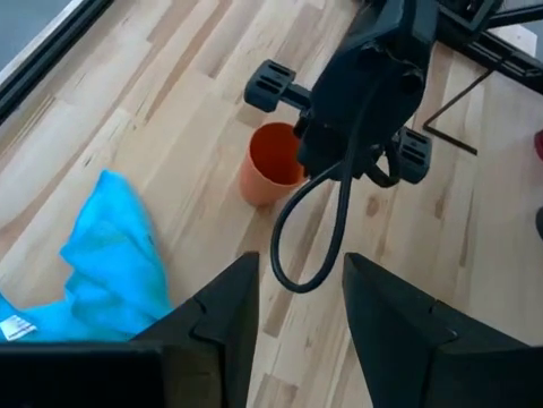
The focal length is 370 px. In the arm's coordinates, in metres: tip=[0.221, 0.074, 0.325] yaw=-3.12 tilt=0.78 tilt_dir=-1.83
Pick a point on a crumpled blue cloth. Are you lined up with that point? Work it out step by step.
Crumpled blue cloth: at (103, 266)
Spot straight below the gripper: (206, 335)
Offset right in the image ≈ -0.112 m
Offset up in the image ≈ 0.061 m
Image right, in the arm's axes = (cos(yaw), sin(yaw)) = (cos(-3.12), sin(-3.12)) = (-1.000, -0.022)
Image up, in the arm's axes = (-sin(yaw), cos(yaw)) = (0.022, -1.000)
Move = offset right * image right + offset up * image up = -0.112 * (-1.000, -0.022) + 0.061 * (0.022, -1.000) = (0.113, -0.059) m
Goal = tip + move = (0.221, 0.074) + (0.113, -0.059) = (0.334, 0.015) m
Distance to move = sqrt(0.113^2 + (-0.059)^2) = 0.127 m
Lined up (within 0.02 m)? 0.127 >= 0.02, so no
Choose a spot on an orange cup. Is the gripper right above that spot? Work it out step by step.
Orange cup: at (272, 167)
Spot straight below the gripper: (206, 335)
Offset right in the image ≈ 0.067 m
Offset up in the image ≈ 0.205 m
Image right, in the arm's axes = (cos(yaw), sin(yaw)) = (cos(-3.12), sin(-3.12)) = (-1.000, -0.022)
Image up, in the arm's axes = (-sin(yaw), cos(yaw)) = (0.022, -1.000)
Move = offset right * image right + offset up * image up = 0.067 * (-1.000, -0.022) + 0.205 * (0.022, -1.000) = (-0.062, -0.206) m
Goal = tip + move = (0.221, 0.074) + (-0.062, -0.206) = (0.159, -0.132) m
Distance to move = sqrt((-0.062)^2 + (-0.206)^2) = 0.215 m
Lined up (within 0.02 m)? 0.215 >= 0.02, so no
